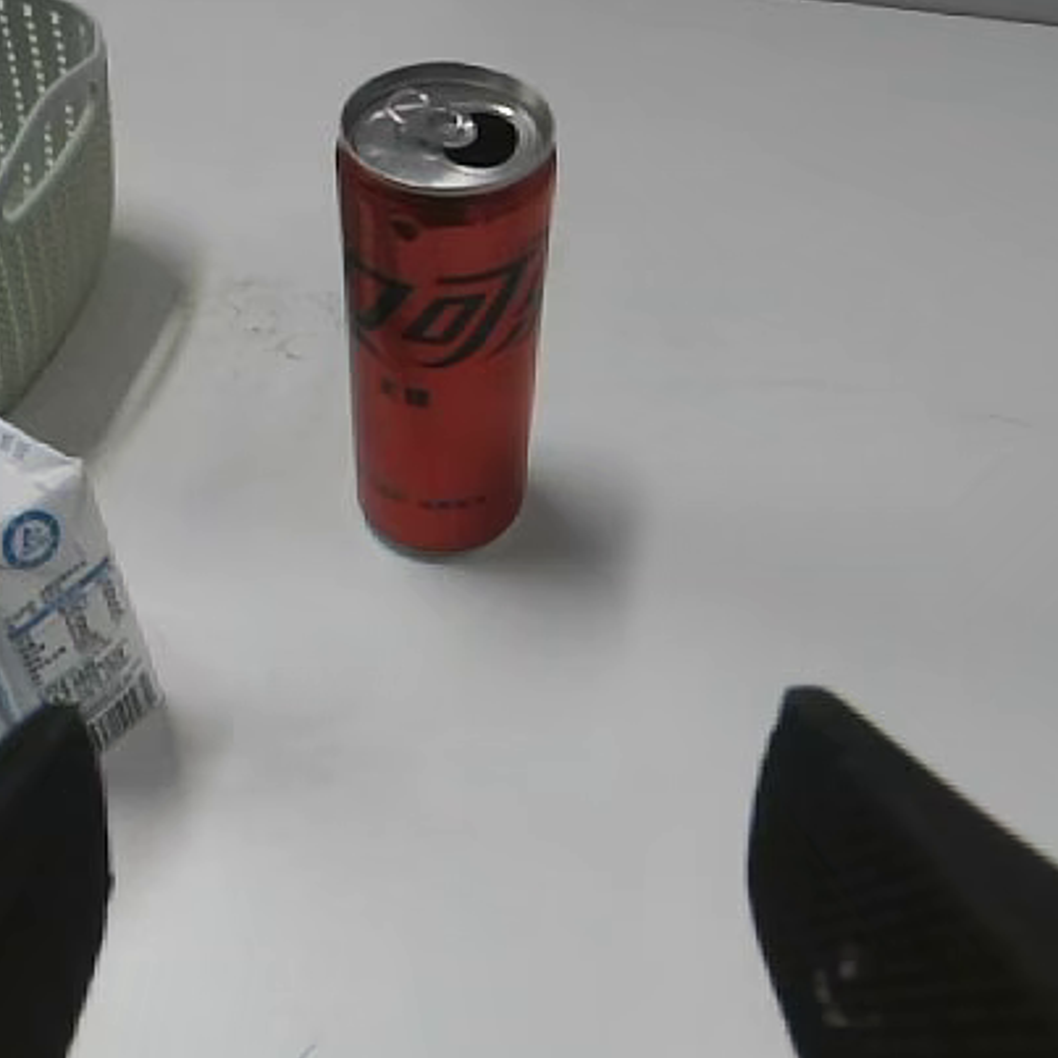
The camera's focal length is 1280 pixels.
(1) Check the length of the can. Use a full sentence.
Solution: At full length, the can measures close to 145 mm.
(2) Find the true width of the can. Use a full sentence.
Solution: The real-world width of the can is close to 51 mm.
